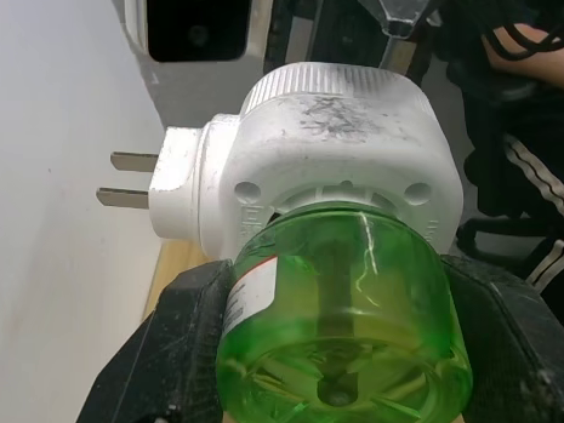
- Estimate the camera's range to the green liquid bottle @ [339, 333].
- The green liquid bottle @ [339, 333] appears at a camera distance of 66 mm.
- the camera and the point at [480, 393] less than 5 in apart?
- yes
